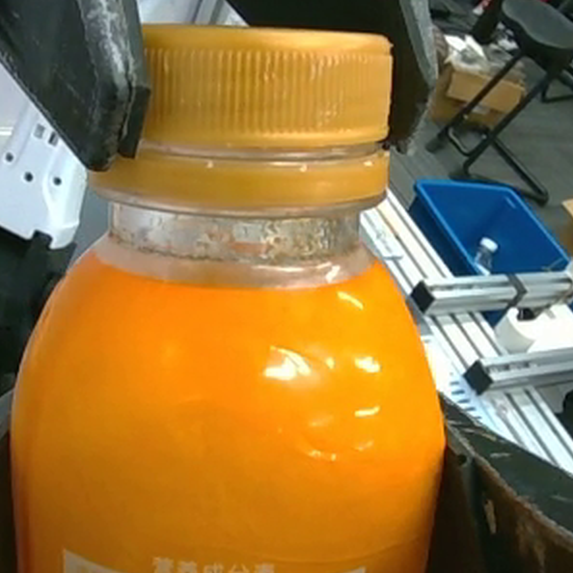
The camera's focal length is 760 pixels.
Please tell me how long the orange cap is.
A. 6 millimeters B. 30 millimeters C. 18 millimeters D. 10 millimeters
B
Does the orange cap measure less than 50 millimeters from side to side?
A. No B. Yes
B
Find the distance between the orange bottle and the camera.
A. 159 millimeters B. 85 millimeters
B
